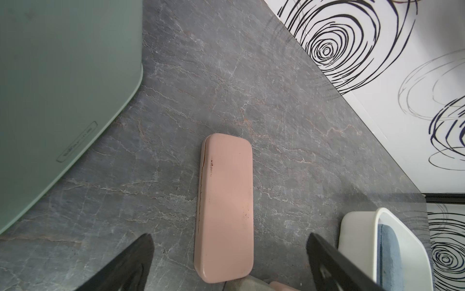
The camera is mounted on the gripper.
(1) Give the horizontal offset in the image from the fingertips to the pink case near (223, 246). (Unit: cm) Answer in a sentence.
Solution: The left/right gap between the gripper fingers and the pink case near (223, 246) measures 0.8cm to the left.
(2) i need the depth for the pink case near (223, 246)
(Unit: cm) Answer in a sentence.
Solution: Measured from the camera, the pink case near (223, 246) is 18.9cm away.
